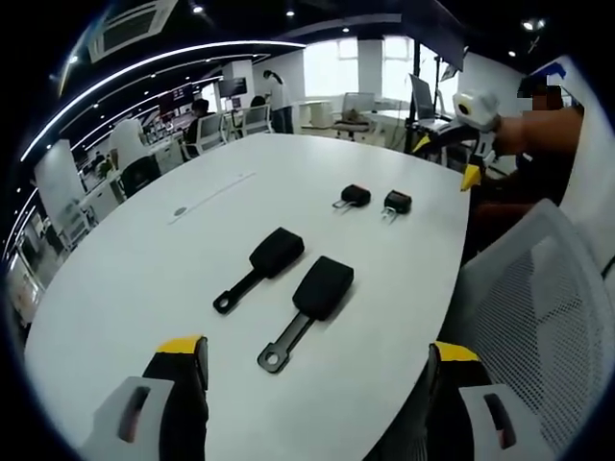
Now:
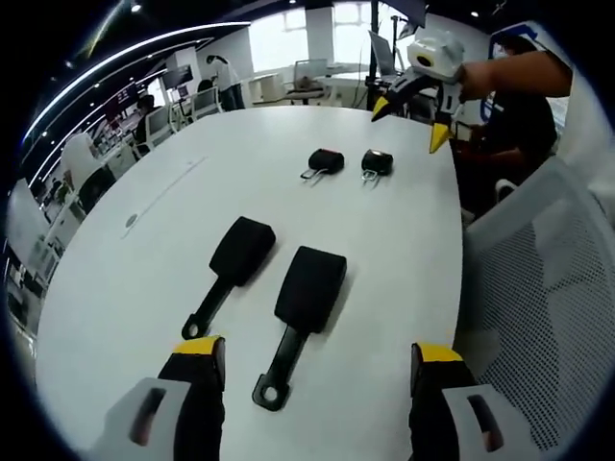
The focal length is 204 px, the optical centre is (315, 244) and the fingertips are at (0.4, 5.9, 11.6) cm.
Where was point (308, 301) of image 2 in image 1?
[319, 293]
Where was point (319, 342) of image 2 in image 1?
[322, 327]
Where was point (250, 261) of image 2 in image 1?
[281, 261]
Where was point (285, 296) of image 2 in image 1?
[302, 289]
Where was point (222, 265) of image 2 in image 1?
[259, 260]
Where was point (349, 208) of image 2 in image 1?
[367, 235]
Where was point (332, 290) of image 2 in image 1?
[339, 291]
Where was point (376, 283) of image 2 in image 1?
[377, 293]
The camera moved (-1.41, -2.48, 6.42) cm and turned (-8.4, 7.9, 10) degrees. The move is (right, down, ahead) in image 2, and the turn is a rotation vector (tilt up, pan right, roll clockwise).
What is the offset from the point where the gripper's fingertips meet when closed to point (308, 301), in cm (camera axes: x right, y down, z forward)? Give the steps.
Same point in image 1: (319, 293)
Lens distortion: small
With the camera's turn undone = (319, 293) rotated by (8.4, -7.9, -10) degrees = (297, 263)
Disparity in y = 263 - 301 = -38 px
Pixels from centre = 263 - 244 = 19 px
Depth = (focal length * move down - pixels from centre * move ahead) / disparity = (204 * (-2.48) - 19 * 6.42) / (-38) = (-505.92 - 121.98) / (-38) = -627.9 / (-38) = 16.5 cm
Right of the camera ≈ -0.6 cm
Down from the camera ≈ 4.8 cm
Offset = (right, down, depth) - fingertips = (-0.6, 4.8, 16.5) - (0.4, 5.9, 11.6) = (-1.0, -1.1, 4.9) cm
If I closed now, would that point be between the fingertips? no
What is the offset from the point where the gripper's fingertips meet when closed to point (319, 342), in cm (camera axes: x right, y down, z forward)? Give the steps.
Same point in image 1: (322, 327)
Lens distortion: small
With the camera's turn undone = (322, 327) rotated by (8.4, -7.9, -10) degrees = (305, 294)
Disparity in y = 294 - 342 = -48 px
Pixels from centre = 294 - 244 = 50 px
Depth = (focal length * move down - pixels from centre * move ahead) / disparity = (204 * (-2.48) - 50 * 6.42) / (-48) = (-505.92 - 321) / (-48) = -826.92 / (-48) = 17.2 cm
Right of the camera ≈ 0.3 cm
Down from the camera ≈ 9.0 cm
Offset = (right, down, depth) - fingertips = (0.3, 9.0, 17.2) - (0.4, 5.9, 11.6) = (-0.1, 3.1, 5.6) cm
If I closed now, would that point be between the fingertips? no
